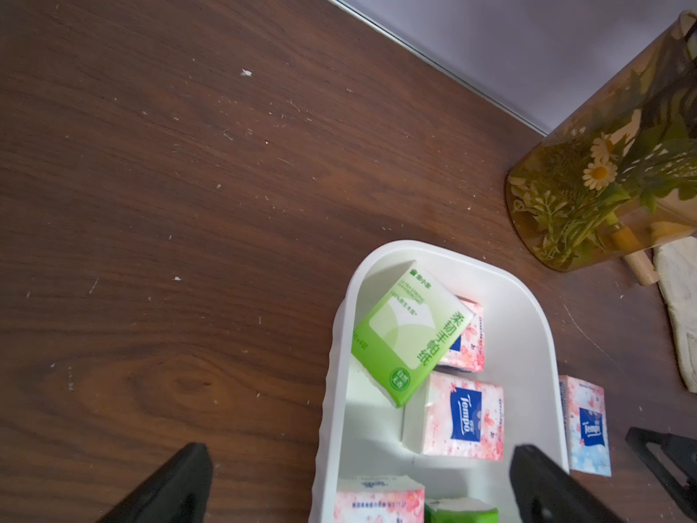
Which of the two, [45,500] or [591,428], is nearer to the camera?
[45,500]

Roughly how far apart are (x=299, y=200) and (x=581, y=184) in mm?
266

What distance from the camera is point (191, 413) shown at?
17.4 cm

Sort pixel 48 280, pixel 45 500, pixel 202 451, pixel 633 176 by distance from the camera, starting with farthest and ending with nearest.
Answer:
pixel 633 176
pixel 48 280
pixel 45 500
pixel 202 451

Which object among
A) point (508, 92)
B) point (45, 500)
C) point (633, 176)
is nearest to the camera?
point (45, 500)

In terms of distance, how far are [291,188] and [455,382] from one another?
0.625 feet

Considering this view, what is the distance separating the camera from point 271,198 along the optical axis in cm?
23.9

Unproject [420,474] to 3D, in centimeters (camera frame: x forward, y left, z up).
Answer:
(20.3, -5.3, -14.7)

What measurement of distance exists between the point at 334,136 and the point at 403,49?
17.3 cm

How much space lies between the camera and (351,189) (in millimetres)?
270

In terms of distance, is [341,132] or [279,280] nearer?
[279,280]

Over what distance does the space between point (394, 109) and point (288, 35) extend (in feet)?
0.399

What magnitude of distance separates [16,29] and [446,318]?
0.332 metres

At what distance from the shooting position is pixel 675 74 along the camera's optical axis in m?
0.209

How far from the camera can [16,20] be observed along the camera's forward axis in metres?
0.223

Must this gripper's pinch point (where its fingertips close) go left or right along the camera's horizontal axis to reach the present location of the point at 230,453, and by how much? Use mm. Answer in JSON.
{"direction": "left", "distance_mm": 77}

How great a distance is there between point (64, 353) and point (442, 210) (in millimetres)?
302

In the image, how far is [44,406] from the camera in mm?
156

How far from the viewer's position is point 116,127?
8.63 inches

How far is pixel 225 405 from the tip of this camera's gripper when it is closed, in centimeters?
12.5

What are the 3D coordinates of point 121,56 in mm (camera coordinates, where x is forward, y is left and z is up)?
(239, 165, 140)

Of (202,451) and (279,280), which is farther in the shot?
(279,280)

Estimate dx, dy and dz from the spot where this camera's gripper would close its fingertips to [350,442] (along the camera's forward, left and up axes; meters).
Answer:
(0.104, 0.005, -0.060)

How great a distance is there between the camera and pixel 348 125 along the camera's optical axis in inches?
11.61

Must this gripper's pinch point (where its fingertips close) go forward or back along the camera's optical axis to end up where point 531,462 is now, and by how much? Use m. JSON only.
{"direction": "back", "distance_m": 0.017}

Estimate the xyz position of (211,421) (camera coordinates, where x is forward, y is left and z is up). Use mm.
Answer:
(176, 82, -91)

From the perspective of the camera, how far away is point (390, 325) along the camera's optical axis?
0.179m
